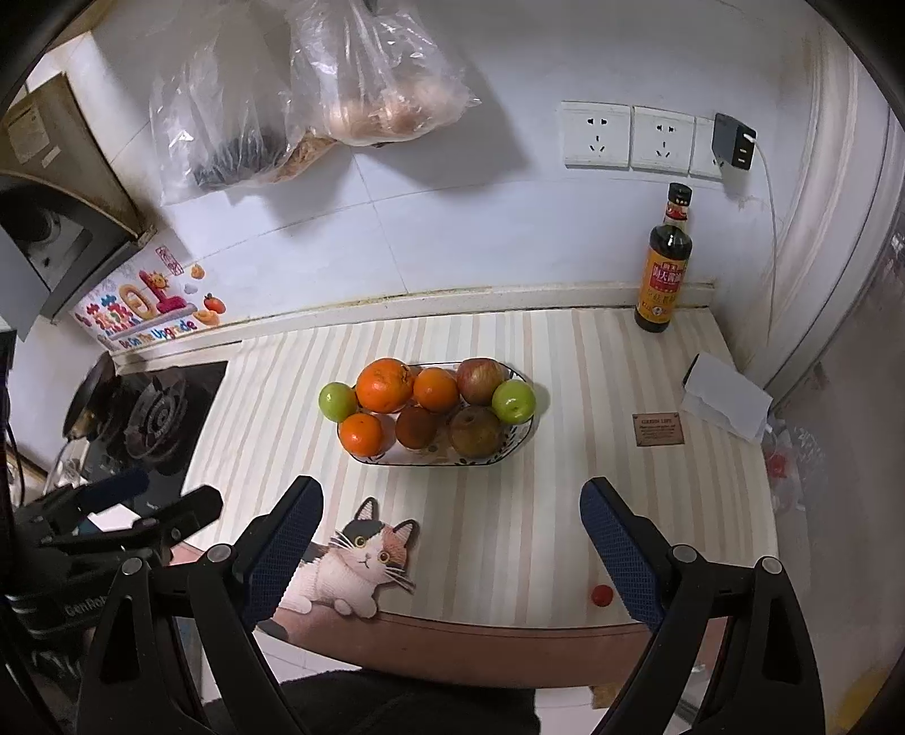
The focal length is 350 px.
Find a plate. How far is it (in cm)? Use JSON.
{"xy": [438, 455], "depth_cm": 44.5}
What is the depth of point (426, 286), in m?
0.565
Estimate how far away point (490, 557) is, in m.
0.371
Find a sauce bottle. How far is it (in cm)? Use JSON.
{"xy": [671, 243], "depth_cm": 36.3}
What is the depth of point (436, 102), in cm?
23.9
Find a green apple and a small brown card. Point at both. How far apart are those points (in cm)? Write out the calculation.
Green apple: at (513, 404), depth ≈ 40.2 cm
Small brown card: at (655, 429), depth ≈ 40.8 cm
Offset in the image plane ≈ 20.4 cm
Depth offset = 40.8 - 40.2 = 0.6 cm
Straight-line distance = √(offset in the image plane² + depth offset²) = √(20.4² + 0.6²) = 20.4 cm
